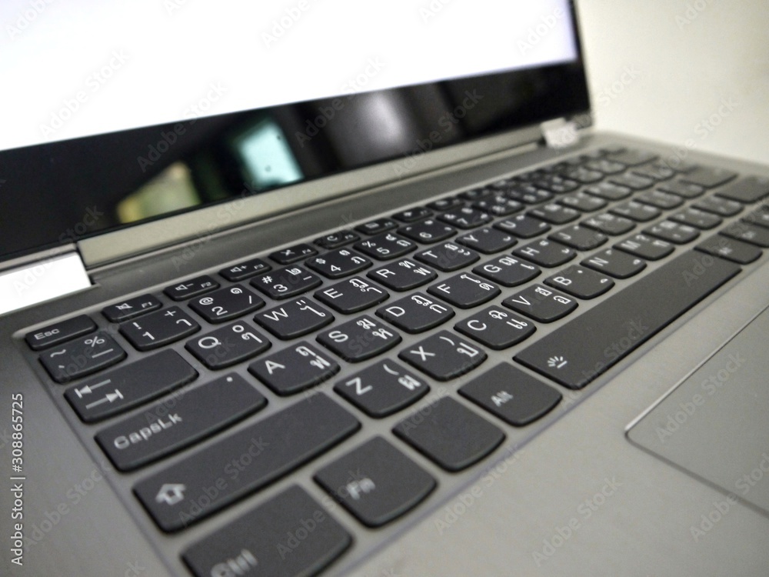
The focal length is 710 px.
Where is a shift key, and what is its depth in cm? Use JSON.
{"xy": [243, 462], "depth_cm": 10.4}
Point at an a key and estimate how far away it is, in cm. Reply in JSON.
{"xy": [376, 481], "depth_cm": 10.2}
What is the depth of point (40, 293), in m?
0.145
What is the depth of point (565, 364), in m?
0.128
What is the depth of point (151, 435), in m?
0.108
